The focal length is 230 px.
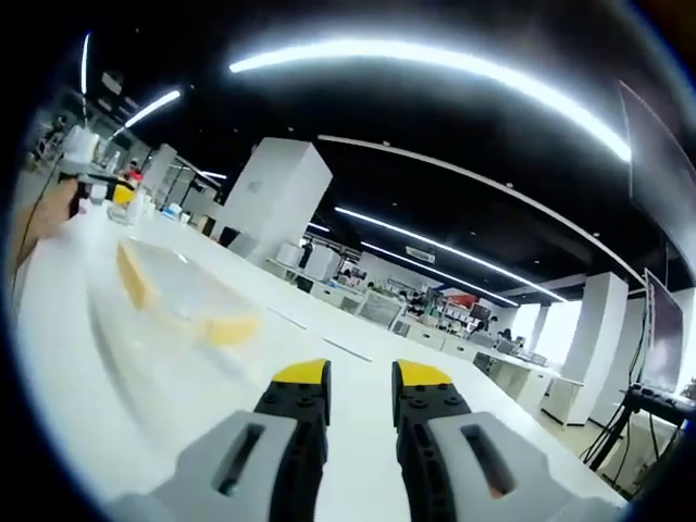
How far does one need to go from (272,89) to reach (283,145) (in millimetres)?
1055

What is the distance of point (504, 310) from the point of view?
4.825m

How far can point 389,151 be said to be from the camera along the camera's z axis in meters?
2.614

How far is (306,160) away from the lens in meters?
3.164

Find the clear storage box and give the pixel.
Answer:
(179, 299)

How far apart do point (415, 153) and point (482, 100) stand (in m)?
1.117

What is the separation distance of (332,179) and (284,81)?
2341 mm

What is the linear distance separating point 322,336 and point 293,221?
10.433ft

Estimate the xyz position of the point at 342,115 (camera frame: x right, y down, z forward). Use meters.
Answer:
(-0.250, -1.869, 2.470)

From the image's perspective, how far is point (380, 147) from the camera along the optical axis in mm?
2629

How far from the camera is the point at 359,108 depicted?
224.8cm

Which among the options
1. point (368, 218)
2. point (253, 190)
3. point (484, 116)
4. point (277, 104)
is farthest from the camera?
point (368, 218)

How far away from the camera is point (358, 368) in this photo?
413mm

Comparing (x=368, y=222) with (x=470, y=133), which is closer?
(x=470, y=133)

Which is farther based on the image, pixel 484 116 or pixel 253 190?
pixel 253 190

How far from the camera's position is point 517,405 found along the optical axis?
441 millimetres

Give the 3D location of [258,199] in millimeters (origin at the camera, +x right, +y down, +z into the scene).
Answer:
(-1518, -937, 3040)

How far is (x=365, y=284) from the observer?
495.4cm
